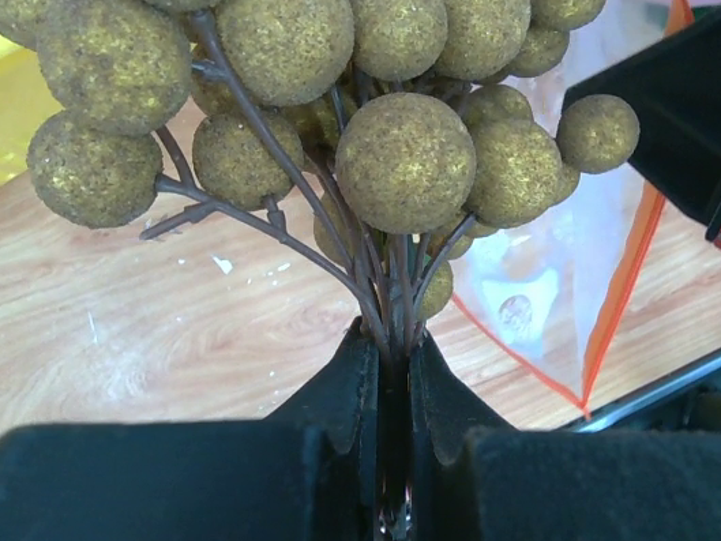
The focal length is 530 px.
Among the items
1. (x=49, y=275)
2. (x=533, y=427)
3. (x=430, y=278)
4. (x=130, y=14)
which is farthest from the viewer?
(x=533, y=427)

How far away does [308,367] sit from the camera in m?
0.40

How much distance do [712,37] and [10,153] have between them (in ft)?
1.13

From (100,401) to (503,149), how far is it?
1.132ft

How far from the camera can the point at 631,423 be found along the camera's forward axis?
0.48m

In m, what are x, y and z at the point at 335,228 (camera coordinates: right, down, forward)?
(-0.006, -0.010, 0.125)

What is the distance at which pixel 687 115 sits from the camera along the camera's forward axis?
0.531 ft

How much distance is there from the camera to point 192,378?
0.38m

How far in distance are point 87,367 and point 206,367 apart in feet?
0.25

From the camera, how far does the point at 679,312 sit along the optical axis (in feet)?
1.63

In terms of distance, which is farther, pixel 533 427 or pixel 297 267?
pixel 533 427

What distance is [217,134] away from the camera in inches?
4.29

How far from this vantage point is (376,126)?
0.10 m

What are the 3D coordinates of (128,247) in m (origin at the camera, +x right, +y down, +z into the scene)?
(-0.156, -0.016, 0.369)

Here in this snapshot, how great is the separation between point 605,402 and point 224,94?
0.47 meters

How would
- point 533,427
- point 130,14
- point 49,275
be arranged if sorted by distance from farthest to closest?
1. point 533,427
2. point 49,275
3. point 130,14

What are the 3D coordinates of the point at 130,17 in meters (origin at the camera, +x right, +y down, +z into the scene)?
(-0.036, -0.039, 0.085)

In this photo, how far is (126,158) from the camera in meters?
0.10

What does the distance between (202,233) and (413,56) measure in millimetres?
304

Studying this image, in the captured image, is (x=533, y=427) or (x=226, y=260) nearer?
(x=226, y=260)

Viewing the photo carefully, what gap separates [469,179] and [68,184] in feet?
0.24

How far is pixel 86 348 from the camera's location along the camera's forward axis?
1.196 feet

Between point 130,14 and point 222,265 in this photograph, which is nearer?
point 130,14
